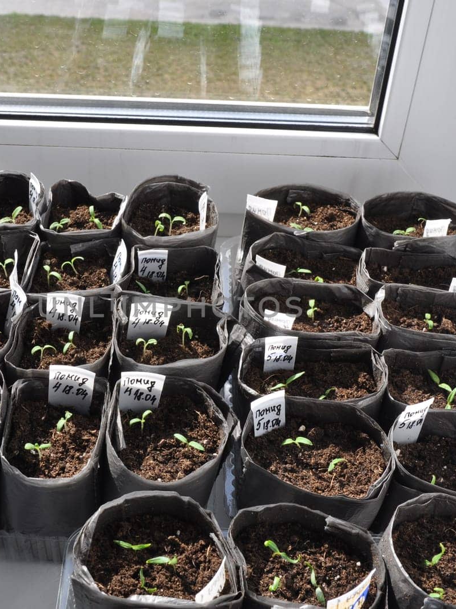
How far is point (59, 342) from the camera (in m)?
0.47
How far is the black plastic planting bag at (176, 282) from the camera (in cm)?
52.4
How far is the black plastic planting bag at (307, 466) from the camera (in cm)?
39.3
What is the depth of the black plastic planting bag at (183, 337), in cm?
47.0
